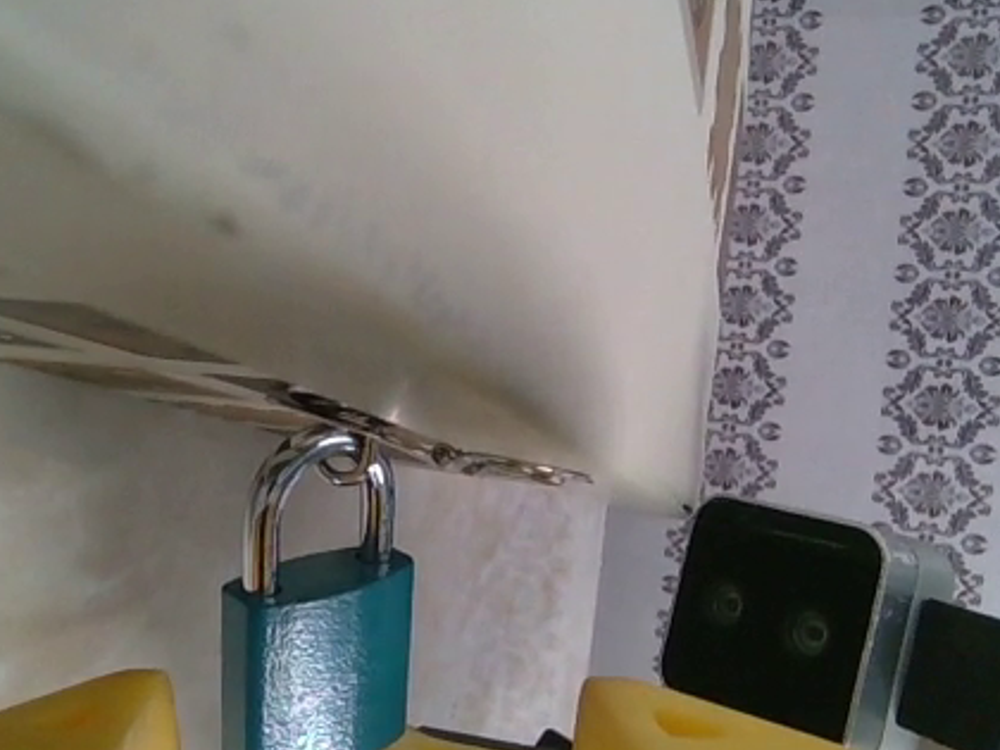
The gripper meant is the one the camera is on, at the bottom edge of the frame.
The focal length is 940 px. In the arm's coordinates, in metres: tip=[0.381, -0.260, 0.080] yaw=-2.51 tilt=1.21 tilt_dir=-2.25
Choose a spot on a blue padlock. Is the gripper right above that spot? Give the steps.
Blue padlock: pixel (320, 622)
Where the gripper would land: (229, 687)
Offset right in the image ≈ 0.010 m
Offset up in the image ≈ 0.004 m
Image right, in the arm's axes = (cos(yaw), sin(yaw)) = (cos(-2.51), sin(-2.51)) = (-0.807, -0.590)
Image up, in the arm's axes = (-sin(yaw), cos(yaw)) = (0.590, -0.807)
Move = offset right * image right + offset up * image up = 0.010 * (-0.807, -0.590) + 0.004 * (0.590, -0.807) = (-0.006, -0.009) m
Goal = tip + move = (0.381, -0.260) + (-0.006, -0.009) = (0.375, -0.269) m
Distance to move = sqrt((-0.006)^2 + (-0.009)^2) = 0.011 m
Lined up (within 0.02 m)? 0.011 < 0.02, so yes
